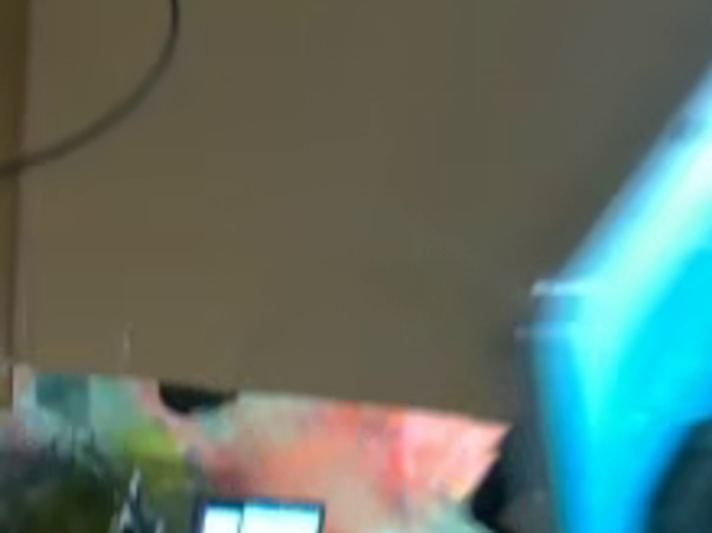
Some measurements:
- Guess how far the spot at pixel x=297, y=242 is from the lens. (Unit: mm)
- About 941 mm from the camera.
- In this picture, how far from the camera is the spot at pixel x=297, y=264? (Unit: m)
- That's 0.950 m.
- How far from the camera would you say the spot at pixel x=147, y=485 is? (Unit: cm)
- The depth is 266.2 cm.
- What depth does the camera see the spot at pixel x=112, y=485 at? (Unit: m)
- Somewhere near 2.540 m.
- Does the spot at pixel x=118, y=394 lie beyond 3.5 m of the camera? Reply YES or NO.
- NO
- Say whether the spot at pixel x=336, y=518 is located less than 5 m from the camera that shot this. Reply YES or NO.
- YES
